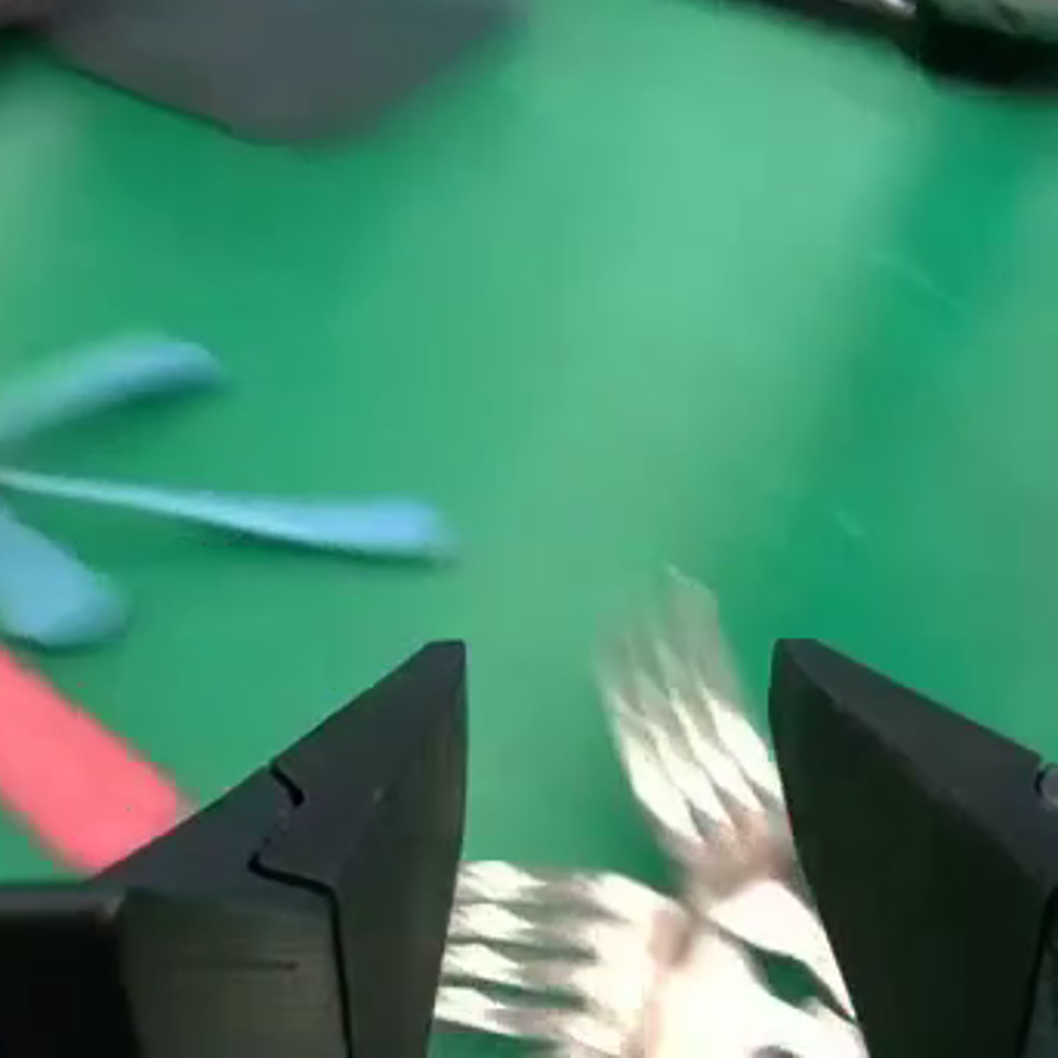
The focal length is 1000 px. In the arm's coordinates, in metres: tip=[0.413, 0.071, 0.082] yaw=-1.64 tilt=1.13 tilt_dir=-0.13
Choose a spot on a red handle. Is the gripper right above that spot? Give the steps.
Red handle: pixel (94, 797)
Going straight down, the gripper lands at: (528, 953)
Offset right in the picture ≈ -0.076 m
Offset up in the picture ≈ 0.023 m
Picture right, in the arm's axes = (cos(yaw), sin(yaw)) = (cos(-1.64), sin(-1.64)) = (-0.069, -0.998)
Picture up, in the arm's axes = (-sin(yaw), cos(yaw)) = (0.998, -0.069)
Move = offset right · picture right + offset up · picture up = -0.076 · (-0.069, -0.998) + 0.023 · (0.998, -0.069) = (0.028, 0.074) m
Target = tip + move = (0.413, 0.071) + (0.028, 0.074) = (0.441, 0.145) m
Length of the move = √(0.028² + 0.074²) = 0.079 m
Lined up (within 0.02 m)? 0.079 ≥ 0.02, so no
